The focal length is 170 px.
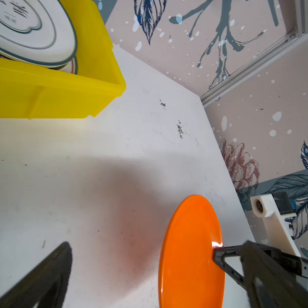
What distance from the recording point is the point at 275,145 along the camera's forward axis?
658mm

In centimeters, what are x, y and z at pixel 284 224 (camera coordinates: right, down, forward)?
(19.2, 9.7, 25.7)

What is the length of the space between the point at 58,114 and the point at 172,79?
0.529m

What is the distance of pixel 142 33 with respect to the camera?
488 mm

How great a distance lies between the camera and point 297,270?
216 mm

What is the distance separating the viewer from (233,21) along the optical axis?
535mm

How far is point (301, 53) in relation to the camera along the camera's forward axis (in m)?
0.616

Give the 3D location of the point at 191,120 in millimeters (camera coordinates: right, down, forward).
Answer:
(138, -117, 643)

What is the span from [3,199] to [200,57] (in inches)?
26.34

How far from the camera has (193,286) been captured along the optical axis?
0.222 meters

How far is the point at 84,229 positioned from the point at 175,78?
2.014 ft

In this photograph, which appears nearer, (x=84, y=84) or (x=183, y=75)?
(x=84, y=84)

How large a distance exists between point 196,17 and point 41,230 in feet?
1.945

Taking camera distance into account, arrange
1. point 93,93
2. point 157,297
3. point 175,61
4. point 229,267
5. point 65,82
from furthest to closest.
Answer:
point 175,61, point 157,297, point 229,267, point 93,93, point 65,82

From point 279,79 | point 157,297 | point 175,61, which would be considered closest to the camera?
point 157,297

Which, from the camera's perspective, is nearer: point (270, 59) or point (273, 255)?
point (273, 255)

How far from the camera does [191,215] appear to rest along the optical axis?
0.760 feet

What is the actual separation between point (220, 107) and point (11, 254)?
842mm

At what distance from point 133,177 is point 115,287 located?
0.524 ft

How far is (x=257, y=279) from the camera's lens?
81 mm

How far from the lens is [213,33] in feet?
1.824

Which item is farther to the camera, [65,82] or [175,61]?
[175,61]

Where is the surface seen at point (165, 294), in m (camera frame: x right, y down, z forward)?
(0.011, 0.130, 0.176)
